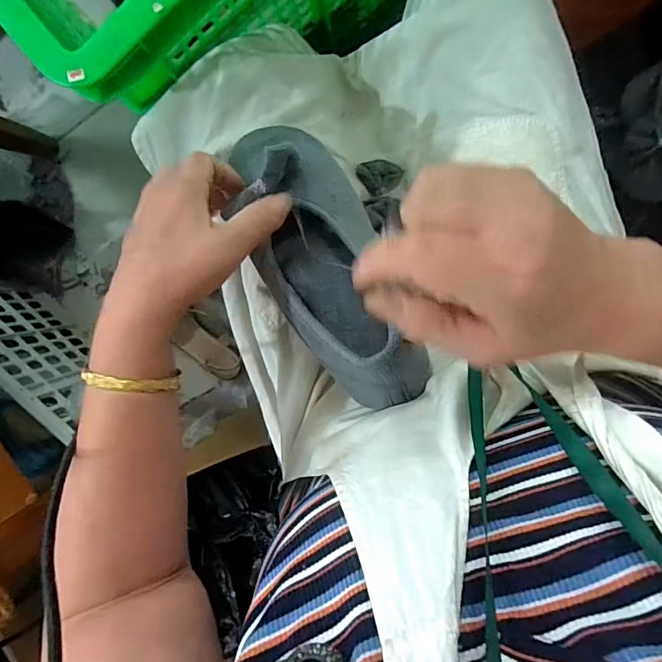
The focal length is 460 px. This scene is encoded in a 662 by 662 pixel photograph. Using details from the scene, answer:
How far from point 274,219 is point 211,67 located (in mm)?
178

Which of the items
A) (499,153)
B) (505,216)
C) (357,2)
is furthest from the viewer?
(357,2)

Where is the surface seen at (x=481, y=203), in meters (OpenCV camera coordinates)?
(0.060, -0.050, 0.180)

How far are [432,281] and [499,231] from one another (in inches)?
1.22

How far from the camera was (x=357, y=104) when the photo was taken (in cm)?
46.9

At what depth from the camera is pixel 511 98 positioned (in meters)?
0.37

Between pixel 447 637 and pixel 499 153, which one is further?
pixel 499 153

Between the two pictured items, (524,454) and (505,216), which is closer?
(505,216)

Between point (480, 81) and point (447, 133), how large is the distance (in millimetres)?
46

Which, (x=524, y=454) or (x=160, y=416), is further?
(x=160, y=416)

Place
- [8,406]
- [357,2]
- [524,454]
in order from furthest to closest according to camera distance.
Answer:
[8,406] > [357,2] > [524,454]

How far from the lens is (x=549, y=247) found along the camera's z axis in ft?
0.57

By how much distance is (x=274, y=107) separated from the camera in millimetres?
392

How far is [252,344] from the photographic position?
429 mm

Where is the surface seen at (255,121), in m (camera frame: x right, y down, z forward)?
(-0.065, -0.180, 0.394)

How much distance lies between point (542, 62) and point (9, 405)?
79.7cm

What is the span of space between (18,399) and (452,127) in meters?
0.67

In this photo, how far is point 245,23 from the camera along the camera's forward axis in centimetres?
41.2

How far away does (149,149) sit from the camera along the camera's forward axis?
41.9cm

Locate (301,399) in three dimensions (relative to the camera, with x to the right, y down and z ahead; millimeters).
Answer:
(-27, 62, 415)

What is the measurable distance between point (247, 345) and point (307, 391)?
0.236 ft

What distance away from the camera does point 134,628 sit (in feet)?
0.84

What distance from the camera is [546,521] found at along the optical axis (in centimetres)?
19.0
